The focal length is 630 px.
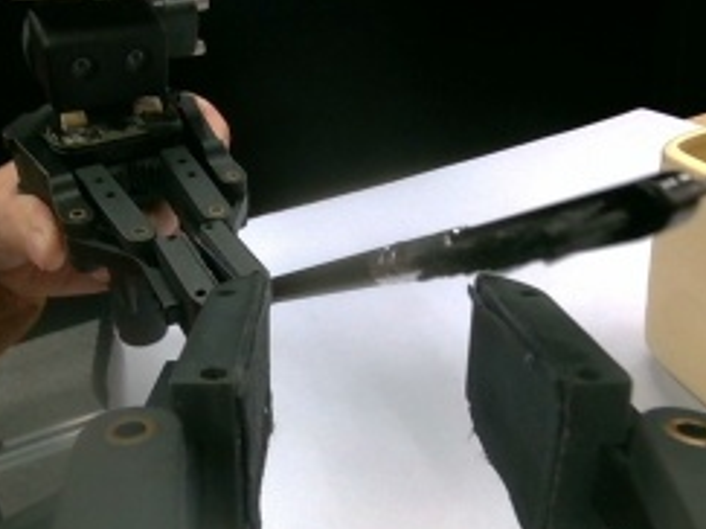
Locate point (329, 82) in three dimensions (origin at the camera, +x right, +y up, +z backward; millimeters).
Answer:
(-35, 265, -933)

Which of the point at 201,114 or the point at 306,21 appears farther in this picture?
the point at 306,21

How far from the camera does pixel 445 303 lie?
38.5 centimetres

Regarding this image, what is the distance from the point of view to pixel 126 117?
229 millimetres

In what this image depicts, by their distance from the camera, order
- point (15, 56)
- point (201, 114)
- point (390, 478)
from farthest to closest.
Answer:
point (15, 56) > point (390, 478) > point (201, 114)

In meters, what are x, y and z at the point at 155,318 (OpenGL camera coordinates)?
(-0.087, -0.024, -0.272)

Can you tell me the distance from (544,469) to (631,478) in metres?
0.010

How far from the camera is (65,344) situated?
5.294 feet

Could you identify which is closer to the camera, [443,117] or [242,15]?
[242,15]

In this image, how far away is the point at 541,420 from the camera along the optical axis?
0.254 feet

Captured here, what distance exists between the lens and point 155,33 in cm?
21.9

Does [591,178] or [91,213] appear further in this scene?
[591,178]

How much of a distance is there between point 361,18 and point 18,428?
44.28 inches

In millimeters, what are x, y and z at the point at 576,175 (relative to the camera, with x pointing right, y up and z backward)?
(174, 69, -507)

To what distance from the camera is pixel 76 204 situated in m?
0.193

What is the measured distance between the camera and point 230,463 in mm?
73

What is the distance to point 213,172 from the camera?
22.0cm

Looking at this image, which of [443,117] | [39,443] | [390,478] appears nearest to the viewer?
[390,478]

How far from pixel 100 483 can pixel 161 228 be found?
0.180 meters

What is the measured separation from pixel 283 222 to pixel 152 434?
46.1cm

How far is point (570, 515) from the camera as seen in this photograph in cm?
7.8

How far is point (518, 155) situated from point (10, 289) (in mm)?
427

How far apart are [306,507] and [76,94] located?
0.190 m
